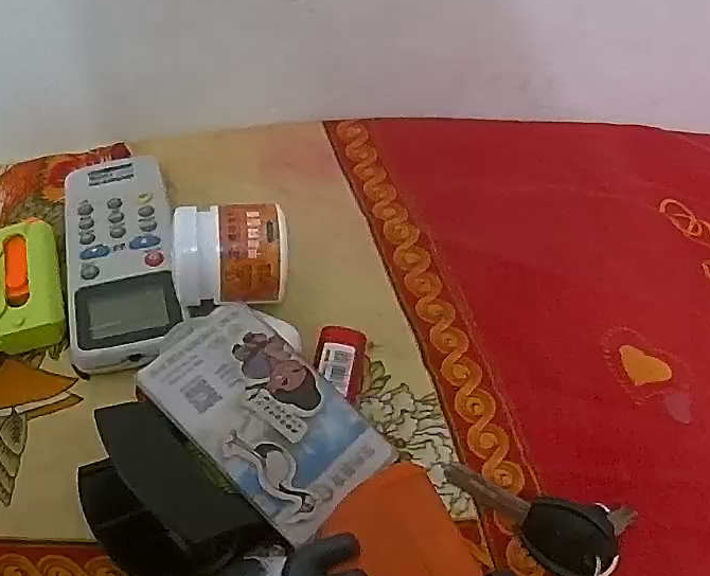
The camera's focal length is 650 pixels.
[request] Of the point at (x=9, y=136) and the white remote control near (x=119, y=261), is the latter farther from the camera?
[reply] no
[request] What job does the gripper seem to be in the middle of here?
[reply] Handling or sorting small household items
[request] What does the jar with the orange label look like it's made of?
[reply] White plastic
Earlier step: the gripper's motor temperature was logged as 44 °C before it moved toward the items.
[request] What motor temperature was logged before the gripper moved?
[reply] The logged motor temperature was 44 °C.
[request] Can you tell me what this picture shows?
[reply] Assorted small items, including a remote-like keypad device, a labelled jar, a printed pack and a key, lie on a colourful patterned cloth against a pale wall.
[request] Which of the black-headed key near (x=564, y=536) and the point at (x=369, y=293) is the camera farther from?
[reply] point at (x=369, y=293)
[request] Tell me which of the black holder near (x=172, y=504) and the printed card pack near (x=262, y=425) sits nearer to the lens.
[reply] black holder
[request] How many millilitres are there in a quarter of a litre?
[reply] There are 250 millilitres in a quarter of a litre.
